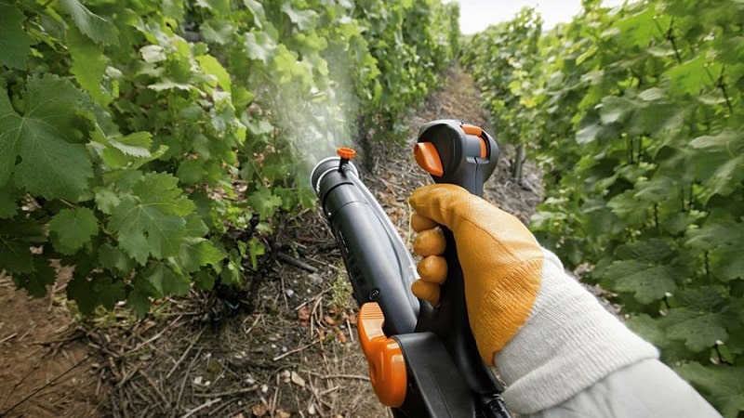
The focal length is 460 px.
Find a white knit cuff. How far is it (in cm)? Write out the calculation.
Pixel: (564, 345)
Edges: (507, 400), (604, 307)
Size in pixels = √((604 − 507)² + (400 − 307)²) = 134 px
Real size ≈ 8.3 cm
Depth = focal length × real size ÷ size in pixels = 460 × 8.3 ÷ 134 = 28.5 cm
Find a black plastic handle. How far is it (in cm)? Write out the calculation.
Pixel: (451, 311)
Edges: (455, 120), (473, 391)
Size in pixels = √((473 − 455)² + (391 − 120)²) = 272 px
Real size ≈ 23.5 cm
Depth = focal length × real size ÷ size in pixels = 460 × 23.5 ÷ 272 = 39.7 cm
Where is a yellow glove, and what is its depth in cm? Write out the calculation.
Pixel: (481, 262)
Edges: (431, 186), (518, 329)
Size in pixels = √((518 − 431)² + (329 − 186)²) = 167 px
Real size ≈ 12.5 cm
Depth = focal length × real size ÷ size in pixels = 460 × 12.5 ÷ 167 = 34.4 cm
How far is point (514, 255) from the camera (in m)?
0.324
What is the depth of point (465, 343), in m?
0.378
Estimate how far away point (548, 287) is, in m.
0.306
